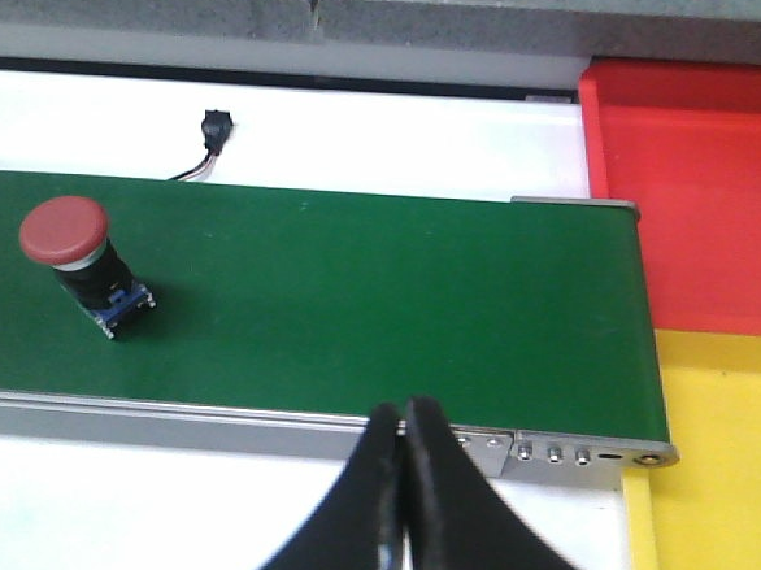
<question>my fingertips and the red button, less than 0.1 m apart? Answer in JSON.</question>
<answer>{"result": false}</answer>
